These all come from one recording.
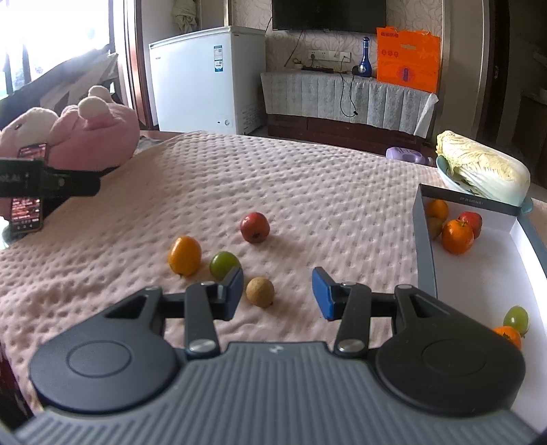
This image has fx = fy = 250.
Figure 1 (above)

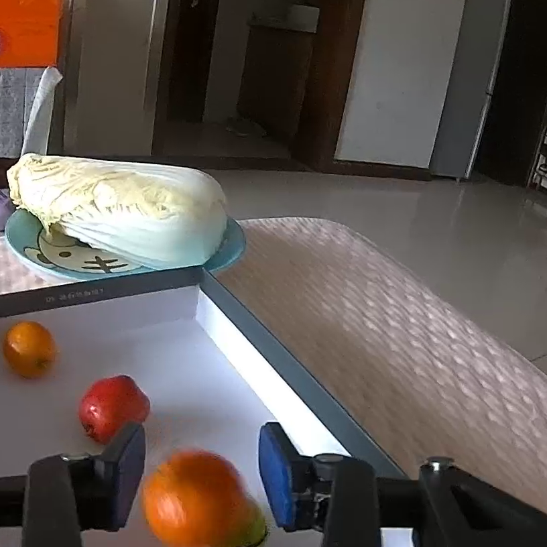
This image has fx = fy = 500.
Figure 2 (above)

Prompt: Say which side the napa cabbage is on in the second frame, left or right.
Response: Left.

